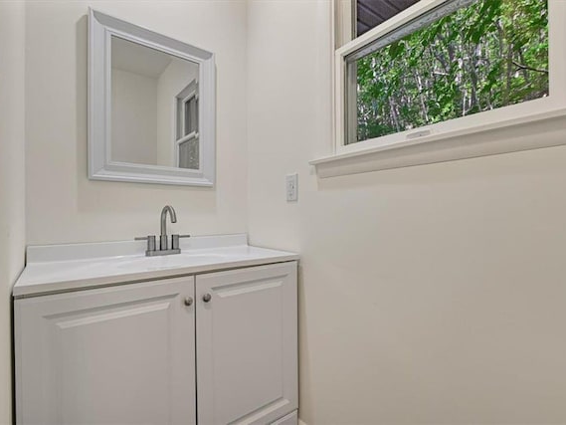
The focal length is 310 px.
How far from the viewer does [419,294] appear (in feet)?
3.20

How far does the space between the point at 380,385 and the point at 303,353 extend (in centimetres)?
40

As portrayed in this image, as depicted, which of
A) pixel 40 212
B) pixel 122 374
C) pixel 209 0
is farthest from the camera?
pixel 209 0

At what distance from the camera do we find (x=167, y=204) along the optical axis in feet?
5.18

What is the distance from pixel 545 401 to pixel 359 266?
61 cm

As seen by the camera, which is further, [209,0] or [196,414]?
[209,0]

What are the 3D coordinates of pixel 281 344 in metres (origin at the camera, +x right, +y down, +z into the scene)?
(-0.01, 0.58, 1.34)

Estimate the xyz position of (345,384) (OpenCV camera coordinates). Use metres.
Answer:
(0.25, 0.69, 1.22)

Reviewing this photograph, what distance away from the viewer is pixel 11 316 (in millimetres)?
839

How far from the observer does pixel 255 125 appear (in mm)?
1766

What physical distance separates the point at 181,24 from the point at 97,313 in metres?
1.45

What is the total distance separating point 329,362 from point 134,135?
4.47 feet

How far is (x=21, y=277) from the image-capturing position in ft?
3.26

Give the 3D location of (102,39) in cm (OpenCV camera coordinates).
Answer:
(-80, -77, 139)

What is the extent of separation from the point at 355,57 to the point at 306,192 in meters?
0.60

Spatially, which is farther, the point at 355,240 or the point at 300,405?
the point at 300,405

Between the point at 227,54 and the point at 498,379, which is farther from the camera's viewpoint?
the point at 227,54

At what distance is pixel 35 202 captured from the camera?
49.6 inches

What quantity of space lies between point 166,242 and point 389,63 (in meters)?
1.25

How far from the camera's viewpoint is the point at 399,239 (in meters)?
1.03

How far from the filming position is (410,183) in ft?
3.25

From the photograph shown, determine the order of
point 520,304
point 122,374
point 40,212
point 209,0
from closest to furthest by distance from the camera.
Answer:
point 520,304
point 122,374
point 40,212
point 209,0

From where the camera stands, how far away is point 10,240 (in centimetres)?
87
